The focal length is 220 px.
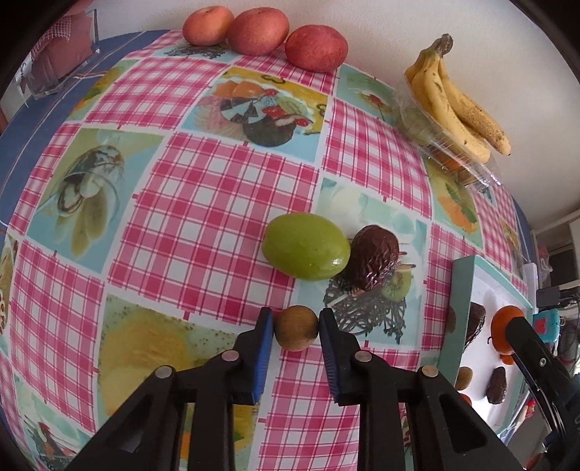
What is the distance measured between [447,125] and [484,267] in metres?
0.161

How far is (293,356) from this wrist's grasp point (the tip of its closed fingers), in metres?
0.030

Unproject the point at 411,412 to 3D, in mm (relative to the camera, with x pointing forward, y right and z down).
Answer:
(58, 44, 58)

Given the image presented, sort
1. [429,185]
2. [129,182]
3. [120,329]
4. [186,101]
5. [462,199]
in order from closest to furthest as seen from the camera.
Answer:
[120,329] < [129,182] < [186,101] < [429,185] < [462,199]

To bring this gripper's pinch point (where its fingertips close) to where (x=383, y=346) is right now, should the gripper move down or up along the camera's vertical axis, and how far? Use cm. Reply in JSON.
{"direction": "down", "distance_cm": 3.5}

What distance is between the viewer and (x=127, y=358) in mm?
99

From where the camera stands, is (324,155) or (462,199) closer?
(324,155)

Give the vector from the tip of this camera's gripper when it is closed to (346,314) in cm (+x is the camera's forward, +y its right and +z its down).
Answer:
(1.7, 3.7, 0.6)

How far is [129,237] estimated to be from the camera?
11.7 centimetres

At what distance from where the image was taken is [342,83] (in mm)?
221

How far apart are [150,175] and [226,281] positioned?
9.6 centimetres

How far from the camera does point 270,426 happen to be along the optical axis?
4.51 inches

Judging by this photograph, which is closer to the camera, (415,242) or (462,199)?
(415,242)

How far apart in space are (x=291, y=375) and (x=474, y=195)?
352mm

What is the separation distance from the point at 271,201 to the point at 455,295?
7.40 inches

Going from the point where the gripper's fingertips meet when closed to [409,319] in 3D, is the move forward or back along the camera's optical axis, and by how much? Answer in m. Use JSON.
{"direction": "forward", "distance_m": 0.032}

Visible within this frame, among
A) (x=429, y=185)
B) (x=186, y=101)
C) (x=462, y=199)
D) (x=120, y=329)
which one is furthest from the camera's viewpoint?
(x=462, y=199)

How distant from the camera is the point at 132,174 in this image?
124 millimetres

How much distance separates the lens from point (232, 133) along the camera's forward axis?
5.96 inches

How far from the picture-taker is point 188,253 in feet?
0.417

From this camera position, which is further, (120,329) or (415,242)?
(415,242)

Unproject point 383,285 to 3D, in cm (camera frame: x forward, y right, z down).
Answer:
(16.2, 6.9, 2.3)

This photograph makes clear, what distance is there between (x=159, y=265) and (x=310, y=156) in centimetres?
13.6

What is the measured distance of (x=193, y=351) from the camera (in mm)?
114

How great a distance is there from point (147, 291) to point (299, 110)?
0.638 ft

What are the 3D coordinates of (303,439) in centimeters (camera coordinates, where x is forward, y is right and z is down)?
(11.7, 0.7, 13.0)

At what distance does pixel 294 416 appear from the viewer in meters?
0.120
